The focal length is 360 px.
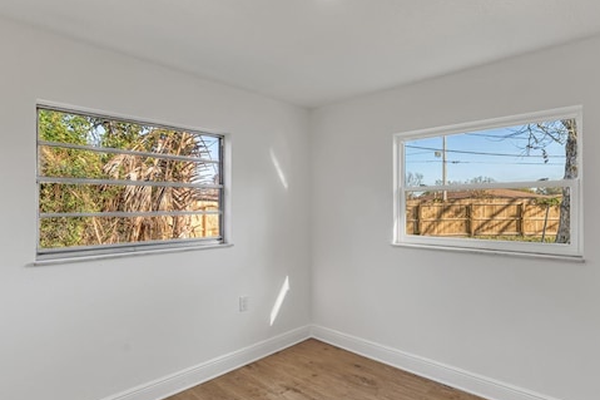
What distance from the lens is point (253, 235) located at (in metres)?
3.27

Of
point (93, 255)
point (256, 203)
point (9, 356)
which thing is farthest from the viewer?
point (256, 203)

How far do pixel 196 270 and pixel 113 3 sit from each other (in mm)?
1801

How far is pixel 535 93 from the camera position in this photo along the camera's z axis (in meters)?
2.33

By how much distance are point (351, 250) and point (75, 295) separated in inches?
85.9

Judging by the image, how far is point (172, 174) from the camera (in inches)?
112

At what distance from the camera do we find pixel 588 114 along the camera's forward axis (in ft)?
7.01

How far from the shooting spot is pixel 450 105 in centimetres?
275

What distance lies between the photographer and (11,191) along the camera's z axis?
6.73 feet

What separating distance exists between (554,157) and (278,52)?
1.95 meters

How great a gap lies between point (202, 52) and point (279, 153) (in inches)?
50.0

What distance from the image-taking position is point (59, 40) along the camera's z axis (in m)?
2.22

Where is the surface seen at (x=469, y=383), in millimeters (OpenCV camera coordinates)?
(1238, 1338, 2553)

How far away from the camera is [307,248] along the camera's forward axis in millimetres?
3746

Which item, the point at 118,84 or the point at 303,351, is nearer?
the point at 118,84

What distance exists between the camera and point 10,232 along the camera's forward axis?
2040 millimetres

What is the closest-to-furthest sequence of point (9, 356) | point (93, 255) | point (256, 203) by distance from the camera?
point (9, 356)
point (93, 255)
point (256, 203)

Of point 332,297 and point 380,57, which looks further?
point 332,297

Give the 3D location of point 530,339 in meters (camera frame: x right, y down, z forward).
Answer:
(1.53, 0.92, 2.31)

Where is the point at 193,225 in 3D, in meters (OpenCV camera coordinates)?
(-0.85, 0.21, 2.95)

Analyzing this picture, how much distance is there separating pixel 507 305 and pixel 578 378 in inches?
21.4

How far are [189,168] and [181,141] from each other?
0.22 m

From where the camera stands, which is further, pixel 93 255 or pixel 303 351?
pixel 303 351
